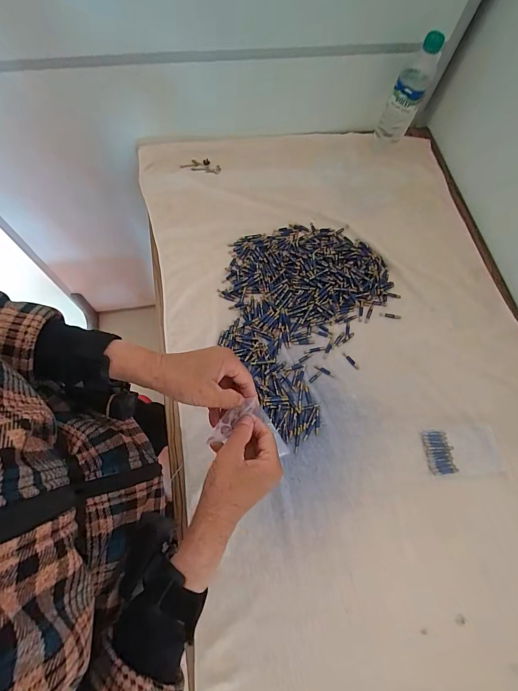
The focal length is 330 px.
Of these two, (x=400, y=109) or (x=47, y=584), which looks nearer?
(x=47, y=584)

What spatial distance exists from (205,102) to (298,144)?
0.222 m

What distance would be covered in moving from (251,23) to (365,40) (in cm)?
25.5

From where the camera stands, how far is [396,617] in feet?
1.551

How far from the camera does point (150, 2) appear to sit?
17.19 inches

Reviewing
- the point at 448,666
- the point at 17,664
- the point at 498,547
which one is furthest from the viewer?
the point at 498,547

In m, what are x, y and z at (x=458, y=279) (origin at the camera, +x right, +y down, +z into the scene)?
(0.399, -0.133, 0.670)

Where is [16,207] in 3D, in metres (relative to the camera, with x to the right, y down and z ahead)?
(-0.636, -0.362, 0.877)

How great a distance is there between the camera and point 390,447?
1.823 ft

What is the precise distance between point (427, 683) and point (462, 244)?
72.0 centimetres

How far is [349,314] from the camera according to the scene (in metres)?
0.632

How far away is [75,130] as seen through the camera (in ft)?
2.436

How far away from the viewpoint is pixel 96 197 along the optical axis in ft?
3.083

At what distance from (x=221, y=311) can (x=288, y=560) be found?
41.3 centimetres

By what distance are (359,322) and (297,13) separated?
1.669 feet

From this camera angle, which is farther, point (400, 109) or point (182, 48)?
point (400, 109)

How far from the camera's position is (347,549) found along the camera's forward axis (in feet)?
1.640

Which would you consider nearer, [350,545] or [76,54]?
[350,545]

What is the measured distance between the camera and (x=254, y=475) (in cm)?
33.3

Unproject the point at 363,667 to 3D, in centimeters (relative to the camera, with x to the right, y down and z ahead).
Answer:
(13.9, 42.7, 44.4)

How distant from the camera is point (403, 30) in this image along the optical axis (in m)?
0.636

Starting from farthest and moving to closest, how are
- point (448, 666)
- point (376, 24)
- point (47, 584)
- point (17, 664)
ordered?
point (376, 24), point (448, 666), point (47, 584), point (17, 664)

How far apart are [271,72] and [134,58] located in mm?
261
